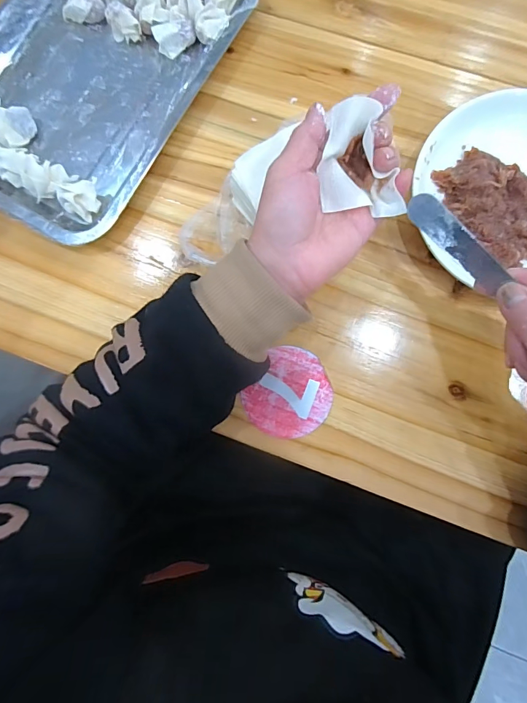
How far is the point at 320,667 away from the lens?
20.9 cm

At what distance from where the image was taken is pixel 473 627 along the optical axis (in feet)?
1.38

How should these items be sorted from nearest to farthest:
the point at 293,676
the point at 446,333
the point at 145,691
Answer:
1. the point at 145,691
2. the point at 293,676
3. the point at 446,333

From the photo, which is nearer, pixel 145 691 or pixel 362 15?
pixel 145 691

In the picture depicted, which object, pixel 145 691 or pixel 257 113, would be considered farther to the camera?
pixel 257 113

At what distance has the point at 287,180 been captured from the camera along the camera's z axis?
9.03 inches

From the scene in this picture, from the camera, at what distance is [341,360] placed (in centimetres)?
32.6

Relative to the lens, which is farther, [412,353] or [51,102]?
[51,102]

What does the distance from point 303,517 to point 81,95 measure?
18.55 inches

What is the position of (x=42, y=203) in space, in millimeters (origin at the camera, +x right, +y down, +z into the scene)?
(-195, -134, 345)

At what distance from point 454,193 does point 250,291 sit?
0.665ft

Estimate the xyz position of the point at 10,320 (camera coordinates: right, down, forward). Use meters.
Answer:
(-0.220, -0.030, 0.354)

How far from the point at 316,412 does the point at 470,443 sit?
0.13m

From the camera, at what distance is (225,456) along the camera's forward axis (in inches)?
16.61

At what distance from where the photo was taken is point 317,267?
0.813ft

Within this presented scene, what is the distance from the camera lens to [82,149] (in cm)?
34.9

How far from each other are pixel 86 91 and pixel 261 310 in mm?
294

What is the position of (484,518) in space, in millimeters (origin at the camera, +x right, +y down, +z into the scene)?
(175, 129, 313)

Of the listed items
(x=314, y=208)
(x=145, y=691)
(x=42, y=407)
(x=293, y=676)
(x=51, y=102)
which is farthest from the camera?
(x=51, y=102)

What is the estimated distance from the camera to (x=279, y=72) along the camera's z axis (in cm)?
34.1

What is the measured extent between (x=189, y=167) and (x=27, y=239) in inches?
6.24

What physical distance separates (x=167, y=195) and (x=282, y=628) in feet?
1.08

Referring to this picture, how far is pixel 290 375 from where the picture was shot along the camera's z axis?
1.087ft
